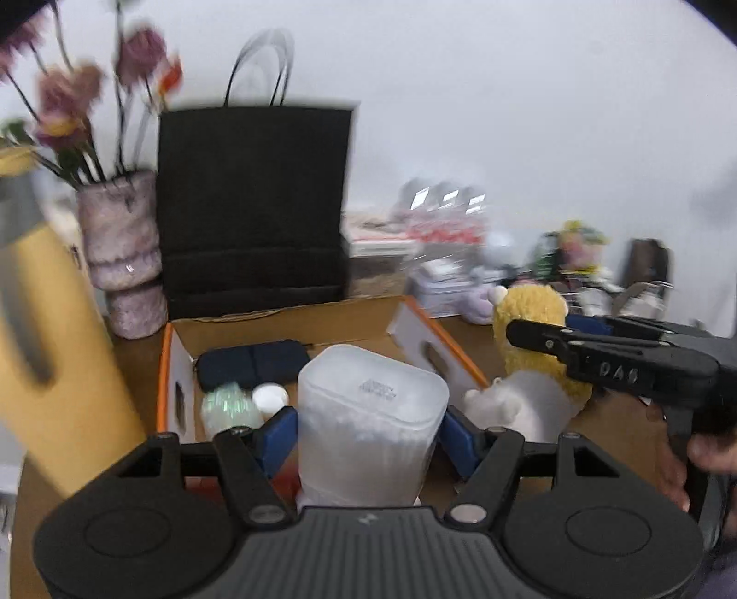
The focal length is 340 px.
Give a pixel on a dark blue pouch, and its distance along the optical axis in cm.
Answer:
(253, 362), 40.2 cm

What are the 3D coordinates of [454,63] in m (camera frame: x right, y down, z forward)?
(0.148, -0.474, 0.454)

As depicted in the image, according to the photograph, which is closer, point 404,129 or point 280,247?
point 280,247

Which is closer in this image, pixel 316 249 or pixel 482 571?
pixel 482 571

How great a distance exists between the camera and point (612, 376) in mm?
137

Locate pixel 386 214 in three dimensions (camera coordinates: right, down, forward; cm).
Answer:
(2.9, -21.3, 59.6)

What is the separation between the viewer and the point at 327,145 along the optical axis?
1.272 feet

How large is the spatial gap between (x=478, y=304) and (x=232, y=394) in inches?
16.59

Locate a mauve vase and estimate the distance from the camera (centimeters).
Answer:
[120, 248], 34.8 centimeters

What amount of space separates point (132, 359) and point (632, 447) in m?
0.73

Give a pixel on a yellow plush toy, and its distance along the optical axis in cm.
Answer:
(534, 304), 21.7 cm

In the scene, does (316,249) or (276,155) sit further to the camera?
(316,249)

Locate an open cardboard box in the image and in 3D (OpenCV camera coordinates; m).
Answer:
(178, 368), at (-0.212, 0.040, 0.335)

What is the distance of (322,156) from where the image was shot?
39.4 cm

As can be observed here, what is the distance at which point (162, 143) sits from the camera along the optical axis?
1.038 feet

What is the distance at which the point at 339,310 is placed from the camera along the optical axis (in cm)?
46.5

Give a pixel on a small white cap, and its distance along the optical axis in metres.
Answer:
[269, 397], 0.344 metres

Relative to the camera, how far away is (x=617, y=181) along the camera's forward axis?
0.74 metres

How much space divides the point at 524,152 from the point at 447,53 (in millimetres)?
276

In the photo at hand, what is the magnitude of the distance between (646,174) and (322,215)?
109.4 centimetres

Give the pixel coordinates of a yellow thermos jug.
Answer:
(50,368)

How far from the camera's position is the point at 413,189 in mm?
573

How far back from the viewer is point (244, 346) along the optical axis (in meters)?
0.42
